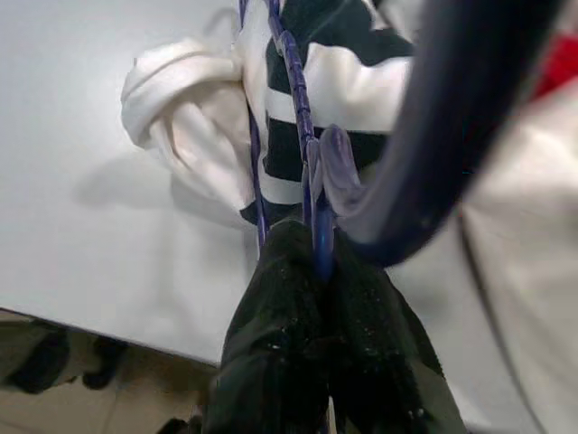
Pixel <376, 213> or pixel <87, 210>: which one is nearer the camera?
Pixel <376, 213>.
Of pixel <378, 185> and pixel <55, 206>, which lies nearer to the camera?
Pixel <378, 185>.
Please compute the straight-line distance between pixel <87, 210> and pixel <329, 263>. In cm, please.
17.8 centimeters.
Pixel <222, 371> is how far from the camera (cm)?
6.0 centimeters.
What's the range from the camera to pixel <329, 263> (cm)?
7.5 centimeters.
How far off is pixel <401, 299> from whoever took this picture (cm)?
7.0 centimeters.
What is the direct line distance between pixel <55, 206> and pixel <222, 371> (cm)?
19.0 centimeters.
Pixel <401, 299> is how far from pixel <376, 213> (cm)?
1.8 centimeters.
